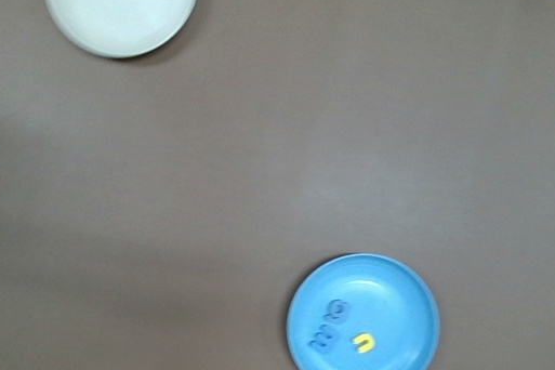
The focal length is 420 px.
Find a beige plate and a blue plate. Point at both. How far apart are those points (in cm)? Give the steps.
Beige plate: at (121, 9), depth ≈ 55.5 cm
Blue plate: at (400, 296), depth ≈ 56.1 cm
Difference in the image plane ≈ 53.7 cm
Depth difference = 56.1 − 55.5 = 0.6 cm
Total distance = √(difference in the image plane² + depth difference²) = √(53.7² + 0.6²) = 53.7 cm
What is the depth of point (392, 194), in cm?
56.4
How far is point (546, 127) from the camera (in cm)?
55.9
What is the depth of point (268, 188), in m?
0.566
